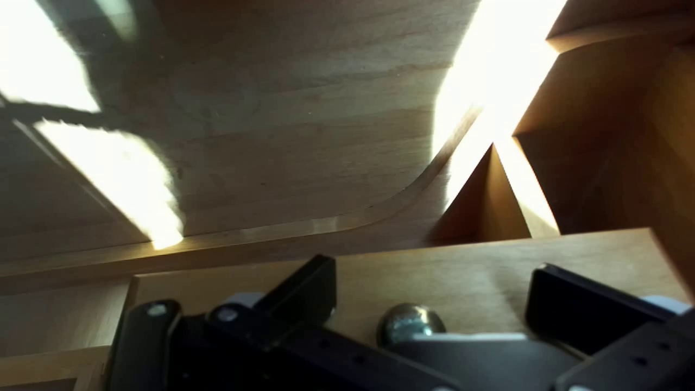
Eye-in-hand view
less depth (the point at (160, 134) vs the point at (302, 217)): the point at (160, 134)
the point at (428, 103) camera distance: 29.3 cm
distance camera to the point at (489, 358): 8.8 cm
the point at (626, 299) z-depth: 11.2 cm
